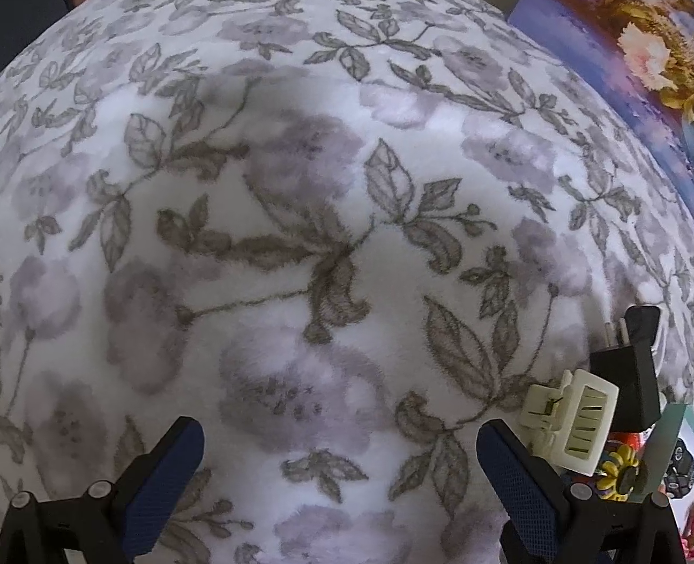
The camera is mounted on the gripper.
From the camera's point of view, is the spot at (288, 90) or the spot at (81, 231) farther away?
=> the spot at (288, 90)
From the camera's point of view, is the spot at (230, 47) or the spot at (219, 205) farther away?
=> the spot at (230, 47)
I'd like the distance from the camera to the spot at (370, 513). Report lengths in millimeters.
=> 122 millimetres
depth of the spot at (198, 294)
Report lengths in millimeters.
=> 138 millimetres
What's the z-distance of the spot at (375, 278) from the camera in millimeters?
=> 152 millimetres
